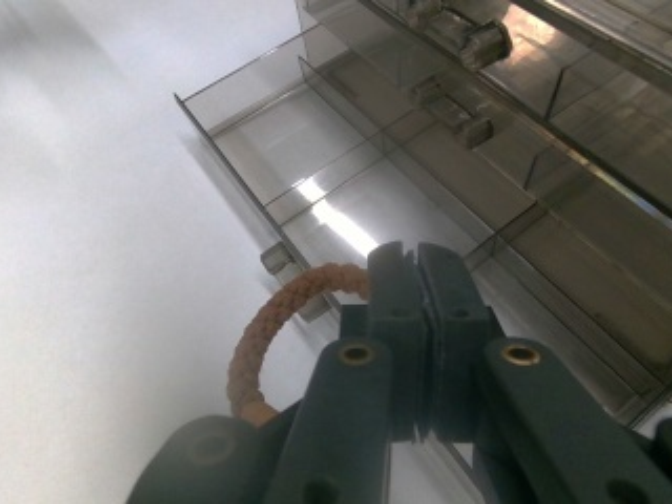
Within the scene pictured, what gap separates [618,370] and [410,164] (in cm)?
12.0

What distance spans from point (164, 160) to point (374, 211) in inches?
4.58

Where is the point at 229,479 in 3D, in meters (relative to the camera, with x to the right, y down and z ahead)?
(-0.012, 0.026, 0.052)

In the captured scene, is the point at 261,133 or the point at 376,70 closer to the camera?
the point at 376,70

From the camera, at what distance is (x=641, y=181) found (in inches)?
4.33

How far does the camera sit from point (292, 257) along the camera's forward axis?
7.06 inches

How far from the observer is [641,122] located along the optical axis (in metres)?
0.101

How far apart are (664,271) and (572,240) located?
0.060m

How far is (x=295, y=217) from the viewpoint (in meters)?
0.212

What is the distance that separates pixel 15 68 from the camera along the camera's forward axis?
30.7 cm

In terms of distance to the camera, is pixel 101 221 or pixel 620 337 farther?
pixel 101 221

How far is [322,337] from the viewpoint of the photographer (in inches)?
7.06

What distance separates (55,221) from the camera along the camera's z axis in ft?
0.765

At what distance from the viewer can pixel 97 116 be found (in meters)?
0.270

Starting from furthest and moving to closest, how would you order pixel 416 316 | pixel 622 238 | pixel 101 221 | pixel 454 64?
pixel 101 221 > pixel 454 64 > pixel 622 238 > pixel 416 316

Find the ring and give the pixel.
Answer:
(276,320)

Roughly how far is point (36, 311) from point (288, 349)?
116 millimetres

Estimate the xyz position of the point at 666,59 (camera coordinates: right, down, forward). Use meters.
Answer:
(0.070, -0.041, 0.091)
